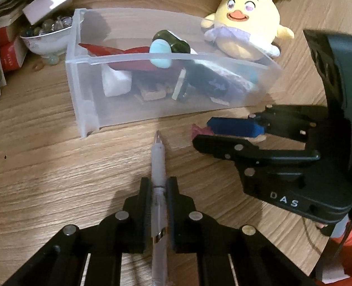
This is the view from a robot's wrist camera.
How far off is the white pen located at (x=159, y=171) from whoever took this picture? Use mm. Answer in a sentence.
The estimated depth of the white pen located at (x=159, y=171) from the camera is 130 mm.
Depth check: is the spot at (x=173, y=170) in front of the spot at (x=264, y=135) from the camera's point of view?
Yep
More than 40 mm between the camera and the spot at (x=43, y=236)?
Yep
